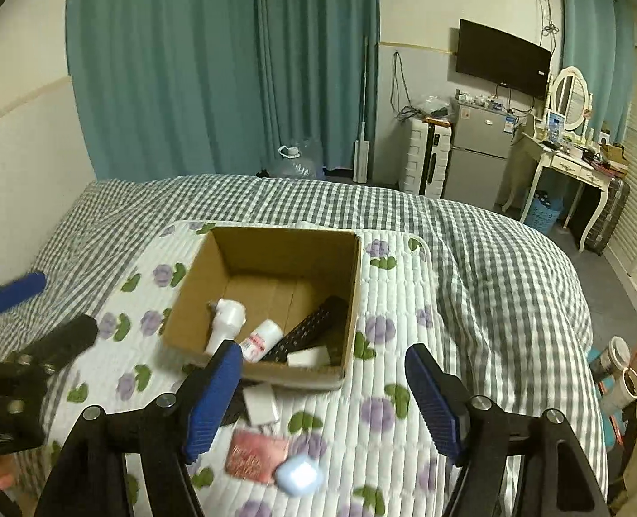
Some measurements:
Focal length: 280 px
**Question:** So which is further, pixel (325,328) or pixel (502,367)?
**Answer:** pixel (325,328)

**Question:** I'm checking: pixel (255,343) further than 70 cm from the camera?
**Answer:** no

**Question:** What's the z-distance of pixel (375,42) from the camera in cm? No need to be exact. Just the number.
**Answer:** 155

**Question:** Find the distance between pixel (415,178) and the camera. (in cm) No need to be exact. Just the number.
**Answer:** 172

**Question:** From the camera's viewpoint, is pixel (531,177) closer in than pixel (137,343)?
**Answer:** no

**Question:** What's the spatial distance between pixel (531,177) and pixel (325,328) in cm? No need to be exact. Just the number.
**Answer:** 202

